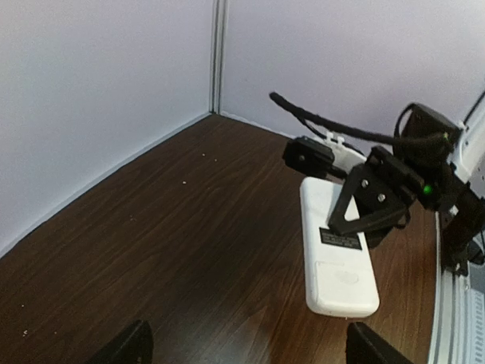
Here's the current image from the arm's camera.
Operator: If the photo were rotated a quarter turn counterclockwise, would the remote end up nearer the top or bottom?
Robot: top
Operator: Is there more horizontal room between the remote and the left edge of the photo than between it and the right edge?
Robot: yes
